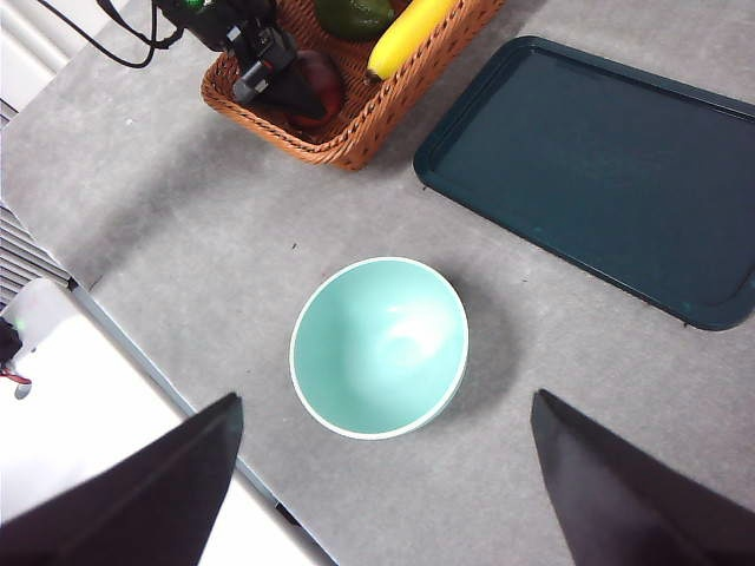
Prompt: Tell me the distance from the viewpoint to the tray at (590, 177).
Response: 39.5 cm.

Prompt: Need the left-right offset of the tray wrt the fingertips.
Response: Right 15.0 cm.

Prompt: Is the gripper going to be short of the bowl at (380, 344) even after moving 12 cm in the direction it points?
Response: Yes.

Prompt: aligned with the bowl within 5 cm?
Response: No.

